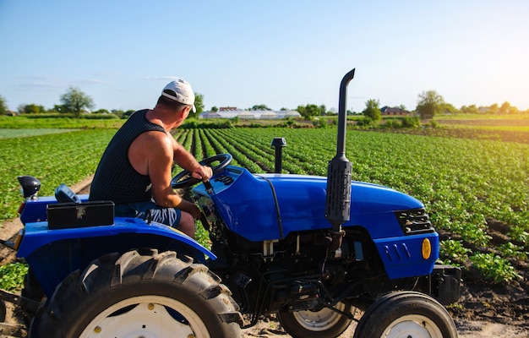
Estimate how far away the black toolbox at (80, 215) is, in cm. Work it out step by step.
Edges: (47, 217), (114, 212)
Real size ≈ 35.3 cm
Size in the image = √((114 − 47)² + (217 − 212)²) = 67 px
Focal length ≈ 450 px
Depth = focal length × real size ÷ size in the image = 450 × 35.3 ÷ 67 = 237.1 cm
